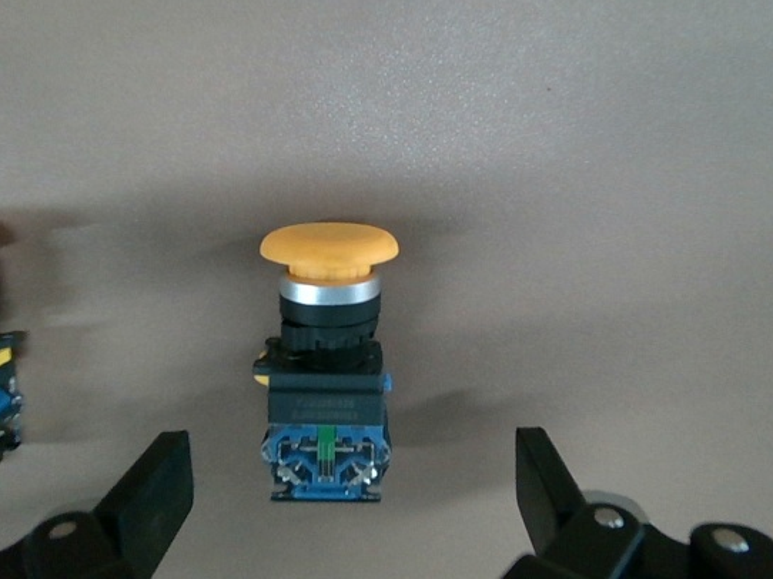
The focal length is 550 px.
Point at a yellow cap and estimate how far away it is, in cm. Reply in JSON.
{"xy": [321, 251], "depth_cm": 16.0}
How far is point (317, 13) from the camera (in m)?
0.17
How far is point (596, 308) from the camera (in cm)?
19.0
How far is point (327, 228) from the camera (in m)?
0.17
